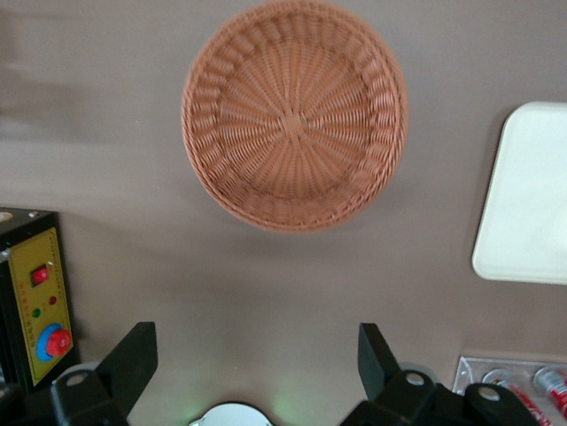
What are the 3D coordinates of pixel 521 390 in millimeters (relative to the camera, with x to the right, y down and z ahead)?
(395, 291, 574)

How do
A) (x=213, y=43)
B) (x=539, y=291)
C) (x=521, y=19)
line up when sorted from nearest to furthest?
(x=213, y=43)
(x=521, y=19)
(x=539, y=291)

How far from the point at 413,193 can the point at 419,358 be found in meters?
0.30

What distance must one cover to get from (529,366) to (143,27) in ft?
2.69

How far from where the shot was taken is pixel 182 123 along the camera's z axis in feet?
1.48

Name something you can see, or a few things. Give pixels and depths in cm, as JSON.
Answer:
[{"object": "basket", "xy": [295, 116], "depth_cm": 48.5}]

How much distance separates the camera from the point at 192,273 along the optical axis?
0.58 metres

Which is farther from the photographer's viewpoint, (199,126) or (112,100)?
(112,100)

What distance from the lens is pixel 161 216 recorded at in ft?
1.82

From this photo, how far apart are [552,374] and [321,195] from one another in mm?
498

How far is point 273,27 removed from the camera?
429 mm

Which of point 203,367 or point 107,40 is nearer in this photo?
point 107,40

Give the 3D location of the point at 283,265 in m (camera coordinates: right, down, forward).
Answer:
(-0.003, 0.079, 0.568)

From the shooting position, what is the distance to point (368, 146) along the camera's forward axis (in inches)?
19.09

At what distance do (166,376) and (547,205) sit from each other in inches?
28.06

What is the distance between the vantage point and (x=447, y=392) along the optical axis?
10.7 cm

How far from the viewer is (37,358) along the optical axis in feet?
1.74

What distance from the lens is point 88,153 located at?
1.732 ft
